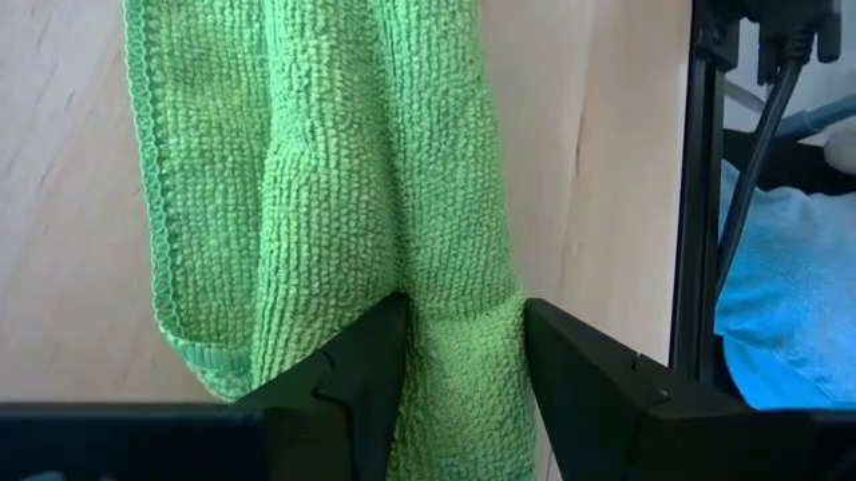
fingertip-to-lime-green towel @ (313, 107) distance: 2.5 inches
